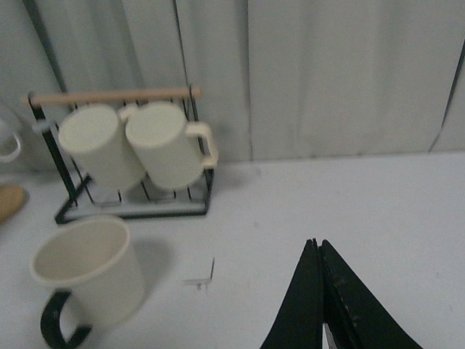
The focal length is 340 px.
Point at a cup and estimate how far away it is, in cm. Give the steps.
Position in the image: (89, 262)
Opposite edges: (69, 224), (98, 329)
Apparent size = √((98 − 69)² + (329 − 224)²) = 109 px
True size ≈ 11.6 cm
Depth = focal length × true size / apparent size = 340 × 11.6 / 109 = 36.2 cm
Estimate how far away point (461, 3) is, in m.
0.463
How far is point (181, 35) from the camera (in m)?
0.474
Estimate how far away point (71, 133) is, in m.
0.416
